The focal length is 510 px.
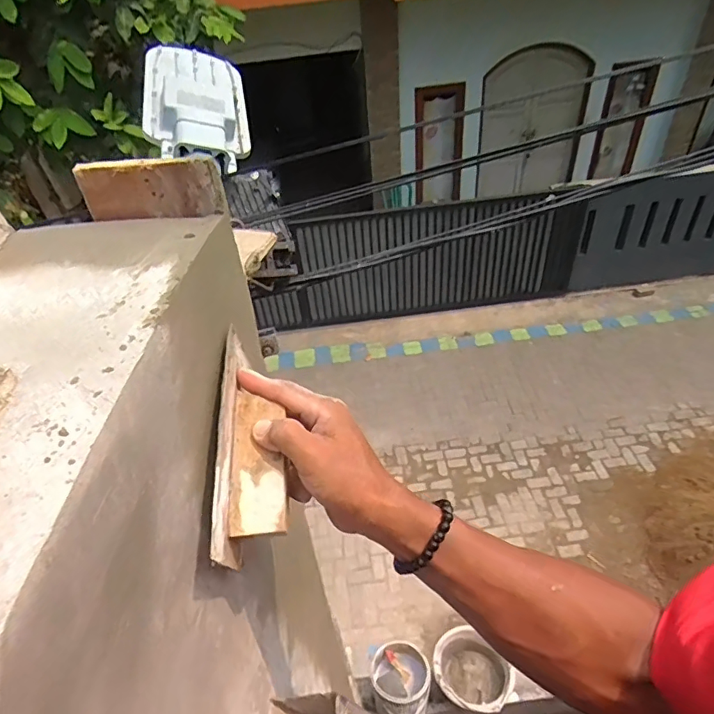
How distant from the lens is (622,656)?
1.118 ft

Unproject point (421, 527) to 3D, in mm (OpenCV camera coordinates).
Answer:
(45, 118, 354)

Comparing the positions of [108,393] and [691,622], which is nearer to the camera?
[108,393]

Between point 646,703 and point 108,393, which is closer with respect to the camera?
point 108,393

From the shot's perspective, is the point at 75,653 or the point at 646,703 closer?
the point at 75,653

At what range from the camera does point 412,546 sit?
35.5 cm

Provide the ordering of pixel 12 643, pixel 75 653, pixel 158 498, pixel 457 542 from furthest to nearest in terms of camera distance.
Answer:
1. pixel 457 542
2. pixel 158 498
3. pixel 75 653
4. pixel 12 643

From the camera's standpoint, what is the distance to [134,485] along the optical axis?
0.841 feet

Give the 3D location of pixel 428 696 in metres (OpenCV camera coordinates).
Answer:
(0.209, 0.993, 1.491)

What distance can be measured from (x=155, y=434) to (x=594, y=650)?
0.317 metres

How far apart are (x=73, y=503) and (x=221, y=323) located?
19.4cm

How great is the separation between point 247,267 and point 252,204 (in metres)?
0.418

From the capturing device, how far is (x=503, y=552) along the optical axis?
36.4cm

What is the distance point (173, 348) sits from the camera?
30.1cm

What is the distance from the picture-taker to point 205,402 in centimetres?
36.1

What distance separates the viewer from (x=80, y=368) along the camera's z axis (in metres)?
0.256

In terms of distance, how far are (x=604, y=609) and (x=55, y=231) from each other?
47.0cm

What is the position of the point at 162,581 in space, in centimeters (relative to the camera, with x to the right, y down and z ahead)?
(-11.1, 12.9, 29.2)

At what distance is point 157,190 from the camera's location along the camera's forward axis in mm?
368

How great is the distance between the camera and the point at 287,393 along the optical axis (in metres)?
0.378

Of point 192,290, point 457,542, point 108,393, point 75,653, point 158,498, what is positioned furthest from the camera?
point 457,542

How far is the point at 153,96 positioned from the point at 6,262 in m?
0.548

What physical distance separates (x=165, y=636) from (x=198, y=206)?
0.933 feet
